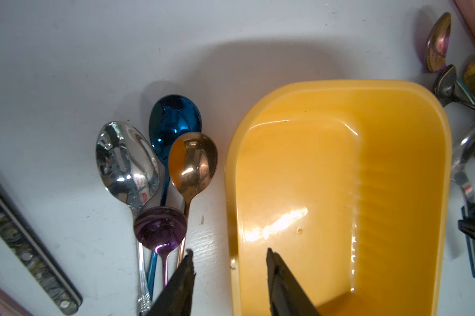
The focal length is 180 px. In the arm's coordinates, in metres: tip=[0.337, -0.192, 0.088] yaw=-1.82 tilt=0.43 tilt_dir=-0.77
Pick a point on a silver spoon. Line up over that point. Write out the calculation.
Silver spoon: pixel (126, 158)
Where the gripper would land: (212, 208)
Error right in the picture ~ -0.061 m
Error up in the picture ~ 0.048 m
Picture right, in the arm's axes = (cos(yaw), sin(yaw)) = (cos(-1.82), sin(-1.82)) = (-0.247, -0.969)
Picture up, in the arm's axes = (-sin(yaw), cos(yaw)) = (0.969, -0.247)
Move = error right * picture right + error up * picture up = -0.061 * (-0.247, -0.969) + 0.048 * (0.969, -0.247) = (0.062, 0.047) m
New position = tip + move = (0.337, -0.192) + (0.062, 0.047) = (0.399, -0.145) m
Length of the move = sqrt(0.062**2 + 0.047**2) = 0.078 m
Lined up to begin with (within 0.02 m)? 0.078 >= 0.02, so no
